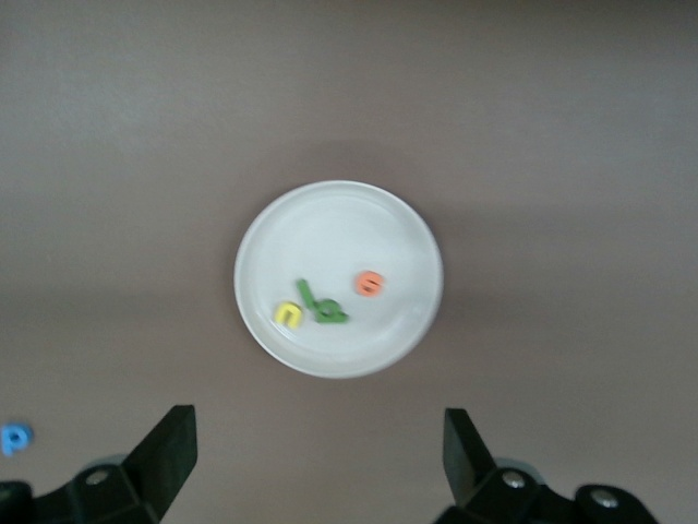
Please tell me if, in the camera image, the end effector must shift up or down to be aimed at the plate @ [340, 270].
up
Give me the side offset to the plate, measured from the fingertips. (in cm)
0.2 centimeters to the right
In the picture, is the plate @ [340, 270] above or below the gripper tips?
above
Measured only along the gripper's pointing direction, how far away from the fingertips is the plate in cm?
26.7 centimeters
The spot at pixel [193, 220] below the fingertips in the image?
no
